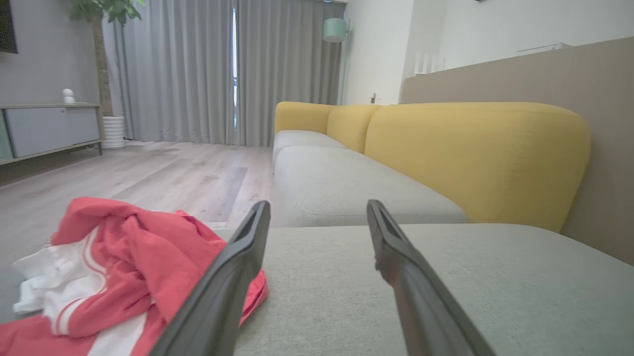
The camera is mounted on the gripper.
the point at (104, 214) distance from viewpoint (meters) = 0.26
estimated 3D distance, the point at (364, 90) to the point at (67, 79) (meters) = 2.95
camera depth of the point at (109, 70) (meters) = 2.86
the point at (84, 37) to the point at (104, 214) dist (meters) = 3.49
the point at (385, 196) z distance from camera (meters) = 0.73
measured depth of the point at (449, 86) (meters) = 1.36
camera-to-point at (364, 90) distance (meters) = 2.58
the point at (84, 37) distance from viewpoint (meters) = 2.40
